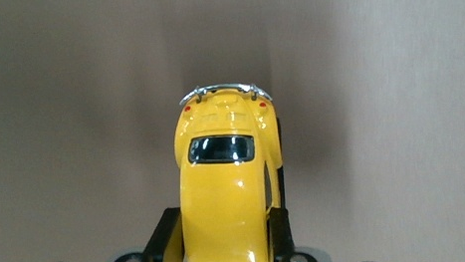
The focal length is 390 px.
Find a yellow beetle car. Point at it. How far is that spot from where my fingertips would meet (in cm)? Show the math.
Where the fingertips would meet: pixel (224, 230), depth ≈ 16.4 cm
Yellow beetle car: pixel (227, 133), depth ≈ 15.1 cm
Ahead = object depth - fingertip depth = 15.1 - 16.4 = -1.3 cm
Right of the fingertips ≈ 0.2 cm
Down from the fingertips ≈ -4.3 cm
Distance = √(ahead² + right² + down²) = √((-1.3)² + 0.2² + (-4.3)²) = 4.5 cm
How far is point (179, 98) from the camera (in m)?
0.206
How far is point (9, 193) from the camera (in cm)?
23.3
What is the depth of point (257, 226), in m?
0.148
